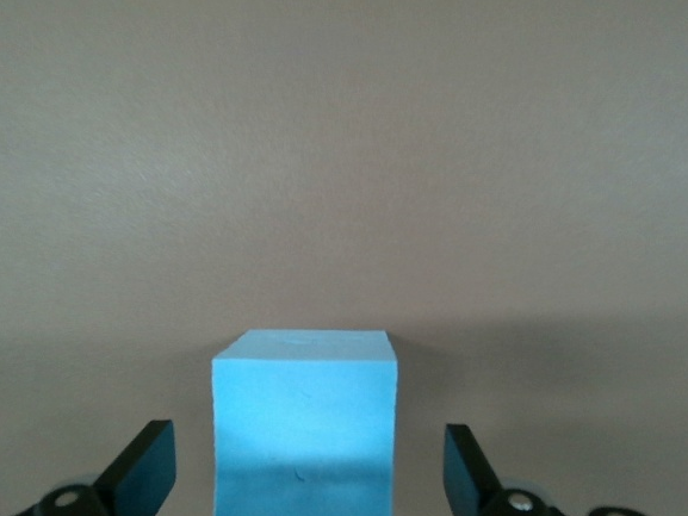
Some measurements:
[request] What's the depth to the blue block at <303, 445>, in inches? Digits only.
[reply] 5.7
[request] Give the depth of pixel <360, 280> relative to the camera. Give it in inches. Digits only.
[reply] 8.2
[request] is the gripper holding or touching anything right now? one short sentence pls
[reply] No, the jaws are open with a visible gap on both sides of the object between them.
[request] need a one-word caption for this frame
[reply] Cube
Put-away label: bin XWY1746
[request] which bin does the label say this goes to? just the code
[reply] XWY1746
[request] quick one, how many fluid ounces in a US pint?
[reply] 16 fluid ounces
[request] distance from the blue block at <303, 445> to pixel <168, 105>, in inches? Digits only.
[reply] 6.2
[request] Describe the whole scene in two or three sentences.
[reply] A light blue block sits on a plain greyish-beige surface, between two dark gripper fingers at the bottom of the frame. The fingers are open, and soft shadows fall across the lower part of the surface. Nothing else is on the surface in view.
